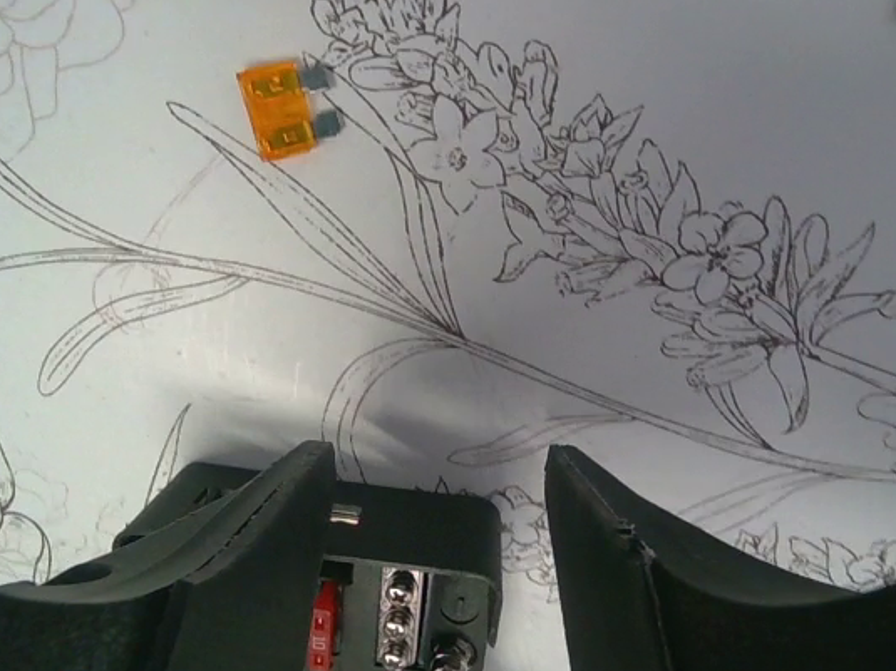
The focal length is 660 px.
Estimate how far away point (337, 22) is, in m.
0.136
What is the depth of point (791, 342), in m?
0.153
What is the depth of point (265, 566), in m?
0.094
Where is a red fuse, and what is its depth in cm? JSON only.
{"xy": [327, 646], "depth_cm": 15.3}
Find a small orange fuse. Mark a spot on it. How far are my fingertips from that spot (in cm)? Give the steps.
Where the fingertips would meet: at (424, 458), depth ≈ 14.9 cm
Small orange fuse: at (285, 124), depth ≈ 14.2 cm
Forward = object depth − fingertip depth = 14.2 − 14.9 = -0.7 cm
Right of the fingertips ≈ -3.0 cm
Down from the fingertips ≈ -7.3 cm
Total distance = √(forward² + right² + down²) = √((-0.7)² + (-3.0)² + (-7.3)²) = 7.9 cm
